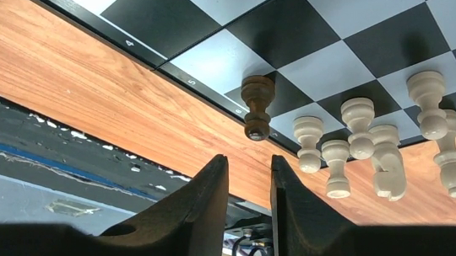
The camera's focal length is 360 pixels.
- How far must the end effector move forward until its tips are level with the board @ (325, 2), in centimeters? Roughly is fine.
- 3 centimeters
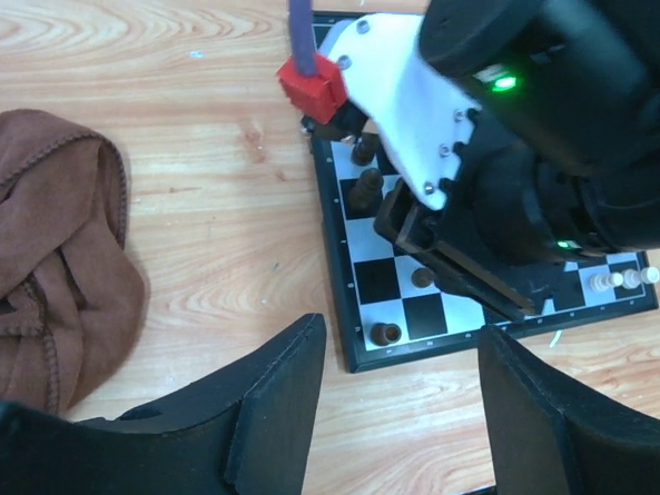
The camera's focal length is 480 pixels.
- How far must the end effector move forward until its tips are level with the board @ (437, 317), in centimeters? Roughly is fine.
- 13 centimeters
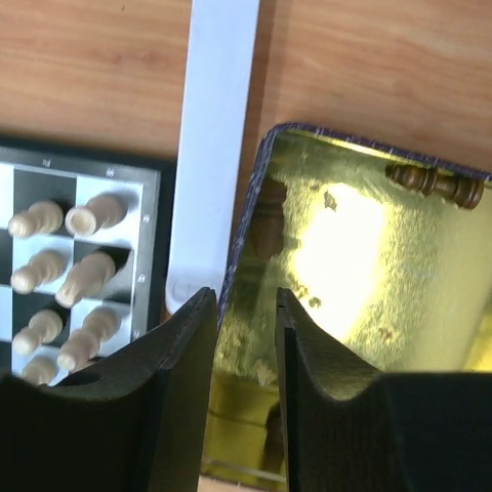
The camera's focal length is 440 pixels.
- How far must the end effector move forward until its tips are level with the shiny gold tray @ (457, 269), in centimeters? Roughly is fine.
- 6 centimeters
